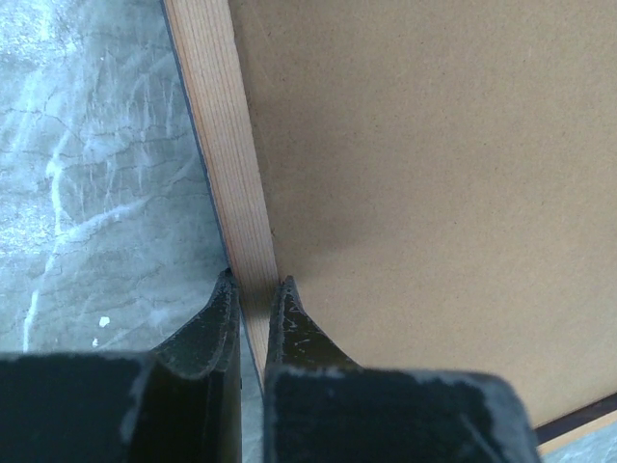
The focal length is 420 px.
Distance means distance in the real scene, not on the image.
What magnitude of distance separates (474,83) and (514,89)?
0.017 metres

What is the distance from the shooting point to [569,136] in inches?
6.73

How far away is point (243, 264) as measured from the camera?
0.137 m

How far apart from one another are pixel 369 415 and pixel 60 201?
0.123 meters

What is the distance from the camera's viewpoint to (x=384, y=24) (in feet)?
0.418

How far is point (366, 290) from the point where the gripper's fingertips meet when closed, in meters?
0.046

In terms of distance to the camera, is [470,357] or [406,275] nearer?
[406,275]

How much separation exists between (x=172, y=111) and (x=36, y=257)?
0.210 feet

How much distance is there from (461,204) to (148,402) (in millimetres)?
155

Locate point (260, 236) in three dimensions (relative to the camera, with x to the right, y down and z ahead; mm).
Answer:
(-16, 2, 134)

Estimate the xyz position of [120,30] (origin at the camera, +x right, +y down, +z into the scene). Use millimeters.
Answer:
(-51, -54, 109)

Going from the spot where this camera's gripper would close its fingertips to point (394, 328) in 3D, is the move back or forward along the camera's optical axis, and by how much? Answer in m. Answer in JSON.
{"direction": "forward", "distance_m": 0.039}

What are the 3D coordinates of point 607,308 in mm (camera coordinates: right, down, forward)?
(165, 43, 239)

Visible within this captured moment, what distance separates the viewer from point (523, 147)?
0.542 ft

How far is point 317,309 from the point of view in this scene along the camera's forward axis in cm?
16.7

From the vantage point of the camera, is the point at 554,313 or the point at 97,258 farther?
the point at 554,313

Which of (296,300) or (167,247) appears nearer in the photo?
(296,300)

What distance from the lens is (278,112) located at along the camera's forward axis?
0.129 meters

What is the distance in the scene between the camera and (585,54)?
15.6 centimetres

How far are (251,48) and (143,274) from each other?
83mm

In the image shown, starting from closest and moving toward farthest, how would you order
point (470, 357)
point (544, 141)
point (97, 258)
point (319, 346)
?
point (319, 346)
point (97, 258)
point (544, 141)
point (470, 357)

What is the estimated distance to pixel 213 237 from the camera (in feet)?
0.481

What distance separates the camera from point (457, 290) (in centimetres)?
19.0

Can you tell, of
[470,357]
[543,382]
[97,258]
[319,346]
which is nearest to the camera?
[319,346]

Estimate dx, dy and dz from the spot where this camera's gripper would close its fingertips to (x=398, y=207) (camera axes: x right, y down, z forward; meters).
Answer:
(0.049, -0.027, 0.010)

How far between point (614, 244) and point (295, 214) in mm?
171

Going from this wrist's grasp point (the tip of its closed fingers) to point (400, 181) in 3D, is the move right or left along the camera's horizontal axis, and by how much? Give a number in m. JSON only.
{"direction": "right", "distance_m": 0.049}
